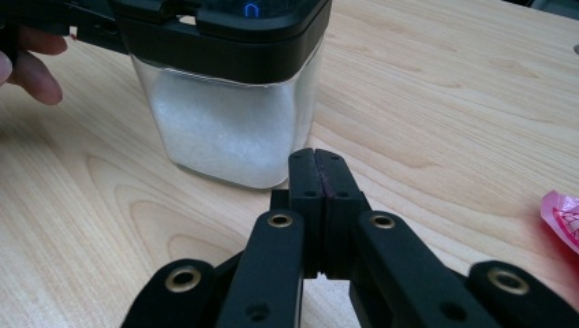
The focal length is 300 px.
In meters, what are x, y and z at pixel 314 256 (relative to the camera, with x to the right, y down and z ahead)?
(0.007, 0.025, 0.081)

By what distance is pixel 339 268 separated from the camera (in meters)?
0.081

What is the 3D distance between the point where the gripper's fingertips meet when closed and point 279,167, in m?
0.026

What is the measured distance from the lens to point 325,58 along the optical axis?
24.9 cm

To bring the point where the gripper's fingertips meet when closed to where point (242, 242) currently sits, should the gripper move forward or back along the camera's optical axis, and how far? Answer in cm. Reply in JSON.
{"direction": "forward", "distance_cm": 2.3}

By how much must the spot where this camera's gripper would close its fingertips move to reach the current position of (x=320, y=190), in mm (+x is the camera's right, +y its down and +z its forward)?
(0, 1, -31)

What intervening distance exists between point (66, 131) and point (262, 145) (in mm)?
131

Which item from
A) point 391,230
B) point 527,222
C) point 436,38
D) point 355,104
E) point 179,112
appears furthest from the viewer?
point 436,38

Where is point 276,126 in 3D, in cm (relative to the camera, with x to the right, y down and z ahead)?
(-0.5, -1.5, 11.7)

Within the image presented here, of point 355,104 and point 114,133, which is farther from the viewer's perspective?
point 355,104

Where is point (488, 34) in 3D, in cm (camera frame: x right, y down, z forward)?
(20.1, -13.0, 29.8)

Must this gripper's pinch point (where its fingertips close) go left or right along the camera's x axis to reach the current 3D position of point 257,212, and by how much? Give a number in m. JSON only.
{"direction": "left", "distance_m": 0.024}

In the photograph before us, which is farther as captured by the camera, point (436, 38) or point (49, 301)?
point (436, 38)

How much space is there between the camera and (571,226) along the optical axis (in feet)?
0.450

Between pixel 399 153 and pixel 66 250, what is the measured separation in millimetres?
177

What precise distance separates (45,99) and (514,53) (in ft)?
1.188

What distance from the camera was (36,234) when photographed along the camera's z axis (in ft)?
0.436

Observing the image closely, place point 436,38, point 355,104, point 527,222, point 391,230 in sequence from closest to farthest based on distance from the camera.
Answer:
1. point 391,230
2. point 527,222
3. point 355,104
4. point 436,38

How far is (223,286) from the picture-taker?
6.2cm

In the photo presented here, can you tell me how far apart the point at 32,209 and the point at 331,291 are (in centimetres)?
14.5

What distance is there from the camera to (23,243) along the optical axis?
0.130 metres

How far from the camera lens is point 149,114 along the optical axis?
0.191 metres

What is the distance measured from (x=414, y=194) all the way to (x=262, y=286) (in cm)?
12.8

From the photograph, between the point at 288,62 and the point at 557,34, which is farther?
the point at 557,34

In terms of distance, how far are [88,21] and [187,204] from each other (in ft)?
0.300

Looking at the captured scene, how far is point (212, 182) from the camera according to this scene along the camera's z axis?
6.18 inches

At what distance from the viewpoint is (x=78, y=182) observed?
153mm
